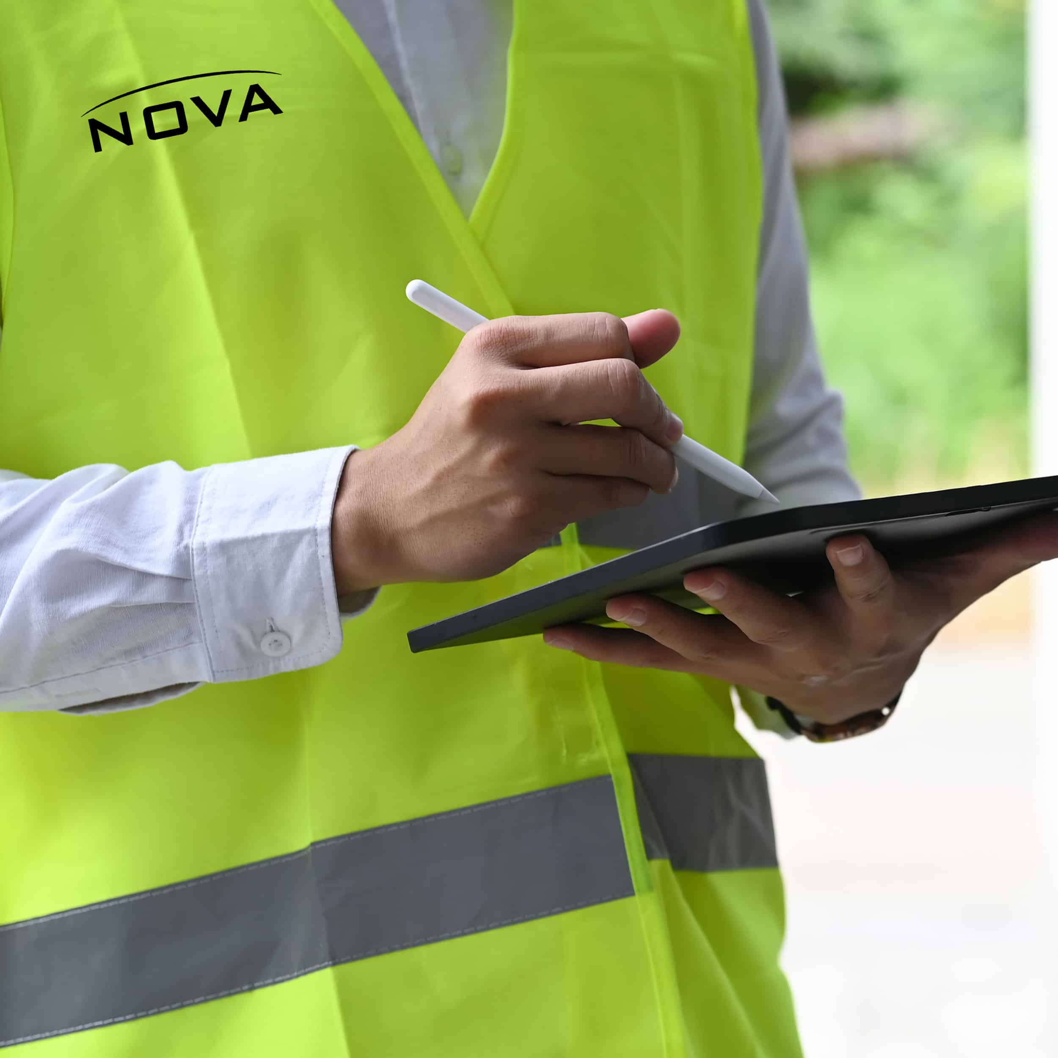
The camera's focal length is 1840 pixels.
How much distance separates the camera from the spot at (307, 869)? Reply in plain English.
I'd estimate 29.2 inches.
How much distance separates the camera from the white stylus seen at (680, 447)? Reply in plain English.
I'd estimate 28.0 inches.
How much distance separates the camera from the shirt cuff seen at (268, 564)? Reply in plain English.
I'd estimate 27.4 inches.
